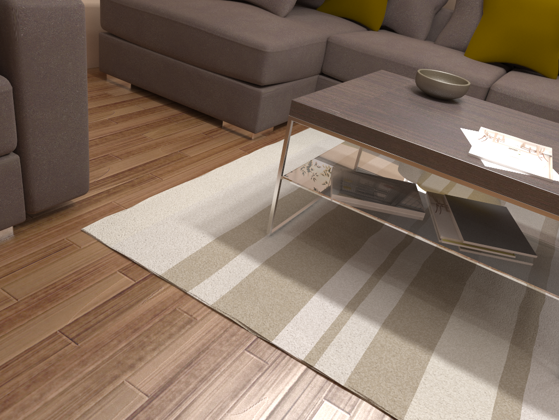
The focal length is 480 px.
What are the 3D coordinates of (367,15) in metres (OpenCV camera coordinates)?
(0.62, -1.38, 3.44)

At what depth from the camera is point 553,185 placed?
4.47 feet

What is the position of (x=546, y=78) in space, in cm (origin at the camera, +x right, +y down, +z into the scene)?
(158, -78, 286)

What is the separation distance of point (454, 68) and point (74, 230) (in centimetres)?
213

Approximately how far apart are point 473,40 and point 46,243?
8.82 feet

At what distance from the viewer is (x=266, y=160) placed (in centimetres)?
251

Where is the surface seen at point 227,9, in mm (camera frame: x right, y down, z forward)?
(-309, -1188, 2874)

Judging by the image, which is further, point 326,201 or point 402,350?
point 326,201

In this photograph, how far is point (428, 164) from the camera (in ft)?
4.81

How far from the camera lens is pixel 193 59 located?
108 inches

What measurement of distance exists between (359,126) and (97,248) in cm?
97

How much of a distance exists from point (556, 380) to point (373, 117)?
39.3 inches

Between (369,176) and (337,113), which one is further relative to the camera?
(369,176)

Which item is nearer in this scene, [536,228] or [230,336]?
[230,336]

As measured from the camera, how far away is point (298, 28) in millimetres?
2878

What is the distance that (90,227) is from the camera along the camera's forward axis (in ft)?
5.75

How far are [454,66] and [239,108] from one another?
123 centimetres

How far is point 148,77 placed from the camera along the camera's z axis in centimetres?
296

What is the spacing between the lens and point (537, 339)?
1636 mm

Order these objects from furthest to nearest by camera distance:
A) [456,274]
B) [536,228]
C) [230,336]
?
[456,274] → [536,228] → [230,336]

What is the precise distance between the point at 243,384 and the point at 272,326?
9.1 inches

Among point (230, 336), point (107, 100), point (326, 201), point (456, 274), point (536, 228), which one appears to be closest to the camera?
point (230, 336)

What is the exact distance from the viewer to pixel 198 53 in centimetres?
270
